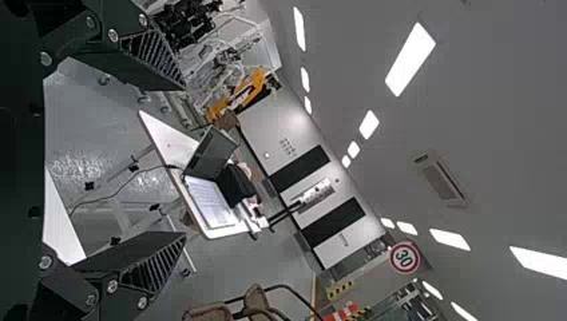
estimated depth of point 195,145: 1637 millimeters
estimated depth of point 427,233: 6025 millimeters
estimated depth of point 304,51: 6501 millimeters
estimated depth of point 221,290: 2549 millimeters
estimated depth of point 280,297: 4267 millimeters
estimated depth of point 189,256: 2394 millimeters
